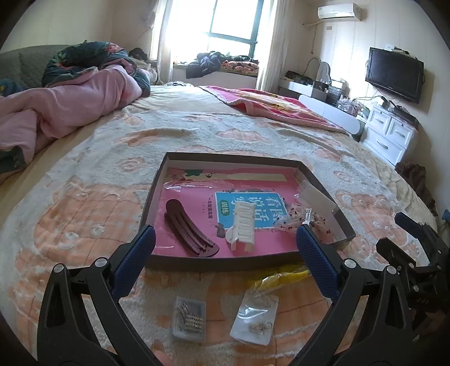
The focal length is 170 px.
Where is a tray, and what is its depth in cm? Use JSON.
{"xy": [225, 265], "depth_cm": 17.1}
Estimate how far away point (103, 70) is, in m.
0.52
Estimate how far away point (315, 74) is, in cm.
235.3
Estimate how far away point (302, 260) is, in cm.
19.6
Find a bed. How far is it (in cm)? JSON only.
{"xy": [84, 197], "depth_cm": 24.0}
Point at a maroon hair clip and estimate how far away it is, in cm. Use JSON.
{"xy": [188, 229], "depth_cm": 22.0}
